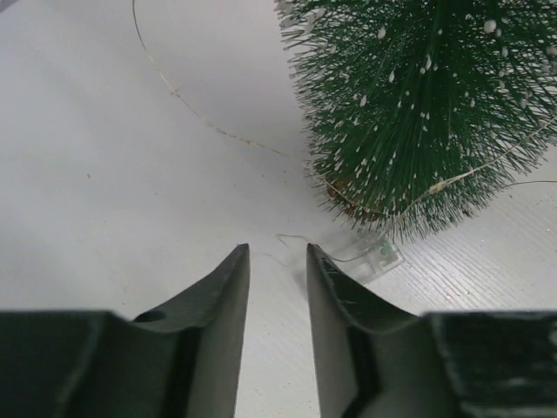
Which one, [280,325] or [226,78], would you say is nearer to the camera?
[280,325]

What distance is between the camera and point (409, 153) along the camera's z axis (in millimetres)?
169

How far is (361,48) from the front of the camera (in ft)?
0.470

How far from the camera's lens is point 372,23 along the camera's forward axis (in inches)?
5.35

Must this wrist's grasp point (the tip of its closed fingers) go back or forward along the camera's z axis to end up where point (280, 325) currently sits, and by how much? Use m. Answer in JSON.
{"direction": "forward", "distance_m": 0.124}

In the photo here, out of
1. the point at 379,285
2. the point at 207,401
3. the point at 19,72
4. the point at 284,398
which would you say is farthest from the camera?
the point at 19,72

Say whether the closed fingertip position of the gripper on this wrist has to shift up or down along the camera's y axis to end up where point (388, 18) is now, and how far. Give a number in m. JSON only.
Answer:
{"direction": "up", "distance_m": 0.091}

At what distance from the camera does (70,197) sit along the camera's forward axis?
0.288 meters

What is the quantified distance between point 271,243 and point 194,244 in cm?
6.4

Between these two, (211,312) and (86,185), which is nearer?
(211,312)

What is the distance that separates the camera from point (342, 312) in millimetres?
78

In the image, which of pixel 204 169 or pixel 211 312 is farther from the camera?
pixel 204 169

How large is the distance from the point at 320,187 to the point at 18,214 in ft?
0.844

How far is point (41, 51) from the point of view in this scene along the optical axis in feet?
1.040

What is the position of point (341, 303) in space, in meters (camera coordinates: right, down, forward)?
(0.015, 0.024, 0.084)

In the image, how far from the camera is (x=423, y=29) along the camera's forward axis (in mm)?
129

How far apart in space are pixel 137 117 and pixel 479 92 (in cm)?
27.1

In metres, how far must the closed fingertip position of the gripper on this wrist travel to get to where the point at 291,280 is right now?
0.139

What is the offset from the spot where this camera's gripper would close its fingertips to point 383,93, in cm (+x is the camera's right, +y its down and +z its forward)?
(4.7, -6.8, 0.2)

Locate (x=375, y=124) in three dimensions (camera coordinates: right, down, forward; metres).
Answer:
(0.045, -0.040, 0.164)

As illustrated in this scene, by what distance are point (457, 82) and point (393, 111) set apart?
0.090 feet

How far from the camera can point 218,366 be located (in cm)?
7.1

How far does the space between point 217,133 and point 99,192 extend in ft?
0.371

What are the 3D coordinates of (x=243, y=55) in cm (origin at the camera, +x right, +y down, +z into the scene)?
(-3.6, -14.5, 32.5)

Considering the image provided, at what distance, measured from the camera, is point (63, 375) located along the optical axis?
0.030 m

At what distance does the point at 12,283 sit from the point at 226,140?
0.690ft

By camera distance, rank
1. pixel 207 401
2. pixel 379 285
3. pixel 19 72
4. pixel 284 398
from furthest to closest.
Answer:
1. pixel 19 72
2. pixel 379 285
3. pixel 284 398
4. pixel 207 401
